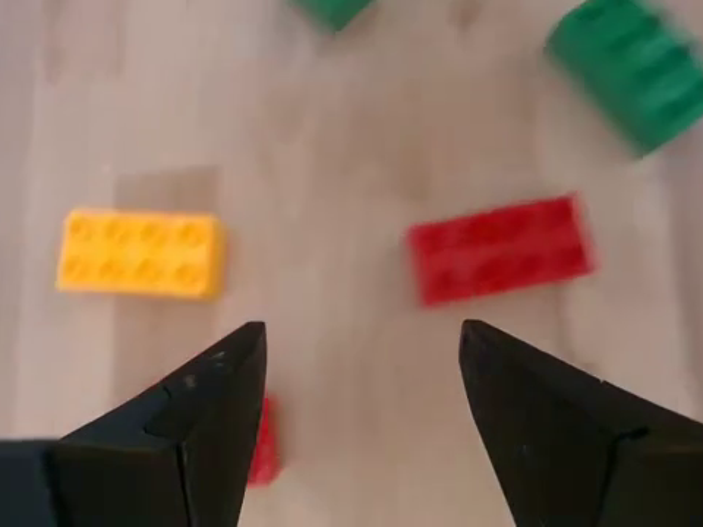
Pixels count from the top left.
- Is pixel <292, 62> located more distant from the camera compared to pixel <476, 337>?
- yes
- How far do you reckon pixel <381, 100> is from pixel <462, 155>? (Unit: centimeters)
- 4.3 cm
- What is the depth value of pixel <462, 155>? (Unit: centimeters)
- 20.3 cm
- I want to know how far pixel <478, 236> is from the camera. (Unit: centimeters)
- 17.7 cm
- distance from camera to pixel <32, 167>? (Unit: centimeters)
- 21.3 cm
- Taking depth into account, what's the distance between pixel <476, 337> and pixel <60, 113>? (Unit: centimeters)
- 21.9 cm
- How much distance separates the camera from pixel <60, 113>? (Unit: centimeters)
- 21.6 cm
